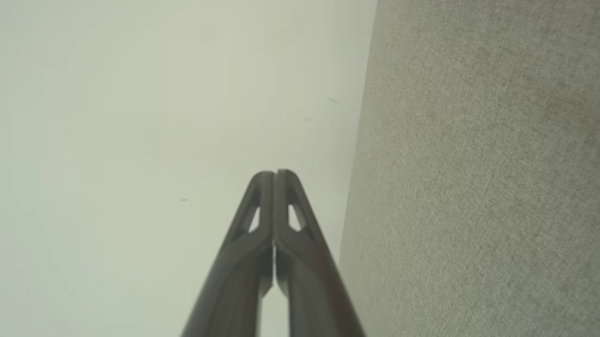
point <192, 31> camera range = 18.6 inches
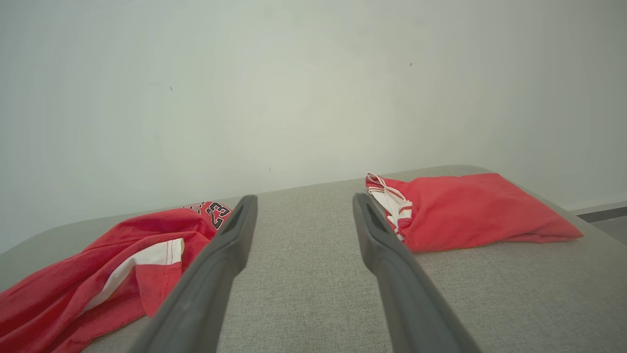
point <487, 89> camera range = 23.0 inches
